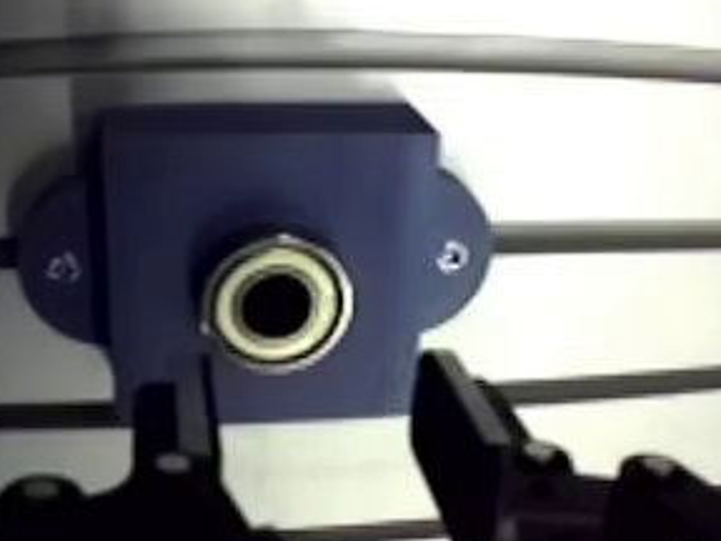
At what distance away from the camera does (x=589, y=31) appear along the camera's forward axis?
0.776 feet

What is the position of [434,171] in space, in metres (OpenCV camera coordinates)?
(0.017, -0.022, 0.219)

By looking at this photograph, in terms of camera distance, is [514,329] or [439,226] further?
[514,329]

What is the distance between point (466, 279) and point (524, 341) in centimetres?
3.6

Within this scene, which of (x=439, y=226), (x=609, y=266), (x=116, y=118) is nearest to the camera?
(x=116, y=118)

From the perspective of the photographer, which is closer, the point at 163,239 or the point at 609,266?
the point at 163,239

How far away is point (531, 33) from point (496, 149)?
0.102 ft

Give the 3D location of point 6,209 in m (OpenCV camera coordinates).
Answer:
(-0.086, -0.015, 0.223)

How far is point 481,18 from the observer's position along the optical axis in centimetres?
22.9

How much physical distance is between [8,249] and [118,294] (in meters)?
0.041

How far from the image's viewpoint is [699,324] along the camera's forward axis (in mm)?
287

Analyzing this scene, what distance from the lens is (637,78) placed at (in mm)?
247

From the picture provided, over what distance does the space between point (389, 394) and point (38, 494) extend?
131 millimetres

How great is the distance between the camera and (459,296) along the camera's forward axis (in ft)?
0.824

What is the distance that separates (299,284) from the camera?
21.9 cm

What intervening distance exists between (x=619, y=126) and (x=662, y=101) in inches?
0.57

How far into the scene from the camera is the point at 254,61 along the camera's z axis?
22.5 centimetres

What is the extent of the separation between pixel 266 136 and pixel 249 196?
1.4 cm

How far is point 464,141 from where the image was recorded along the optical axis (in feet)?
0.796

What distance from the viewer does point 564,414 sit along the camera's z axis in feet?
0.953

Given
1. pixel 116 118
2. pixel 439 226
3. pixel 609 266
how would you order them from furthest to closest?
pixel 609 266, pixel 439 226, pixel 116 118

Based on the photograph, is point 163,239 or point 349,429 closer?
point 163,239

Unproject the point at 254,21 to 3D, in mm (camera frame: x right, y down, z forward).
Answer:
(-23, -57, 216)
